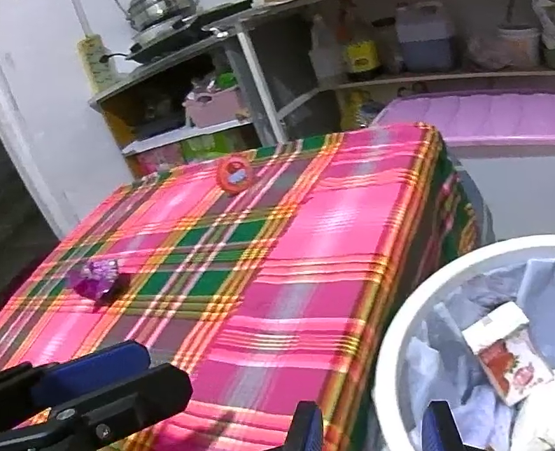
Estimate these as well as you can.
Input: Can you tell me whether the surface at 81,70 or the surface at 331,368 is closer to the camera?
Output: surface at 331,368
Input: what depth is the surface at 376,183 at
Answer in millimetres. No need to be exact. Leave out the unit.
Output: 412
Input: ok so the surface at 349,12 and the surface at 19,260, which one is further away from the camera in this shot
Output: surface at 19,260
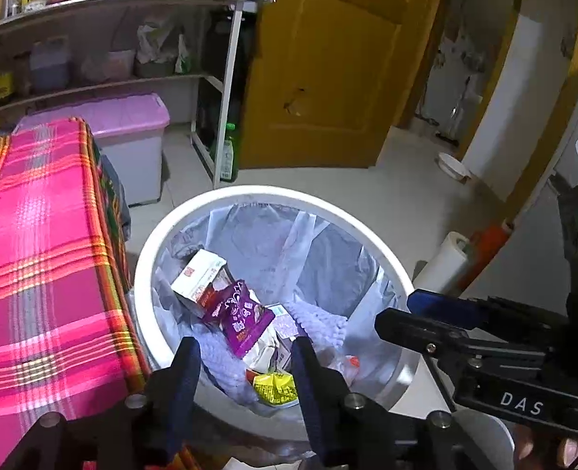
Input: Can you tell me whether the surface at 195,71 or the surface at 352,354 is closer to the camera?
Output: surface at 352,354
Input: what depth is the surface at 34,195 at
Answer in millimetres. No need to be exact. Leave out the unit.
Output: 188
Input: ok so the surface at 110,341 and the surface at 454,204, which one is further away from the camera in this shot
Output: surface at 454,204
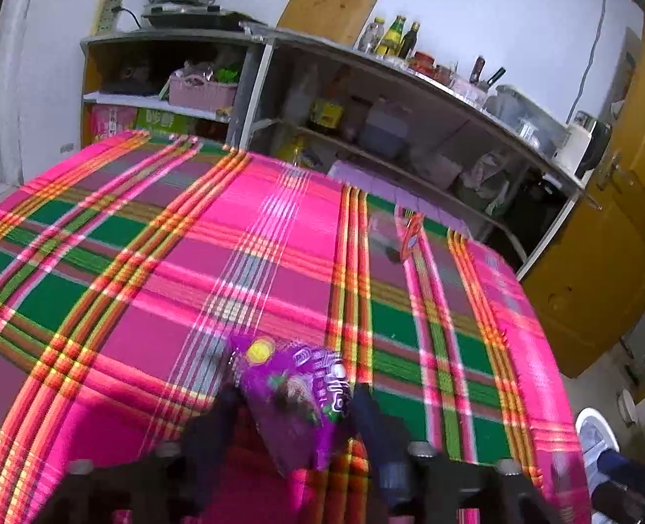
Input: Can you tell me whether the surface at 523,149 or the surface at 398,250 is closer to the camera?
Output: surface at 398,250
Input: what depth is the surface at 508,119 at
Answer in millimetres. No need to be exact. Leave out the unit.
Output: 797
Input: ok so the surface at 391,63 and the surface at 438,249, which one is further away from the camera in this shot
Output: surface at 391,63
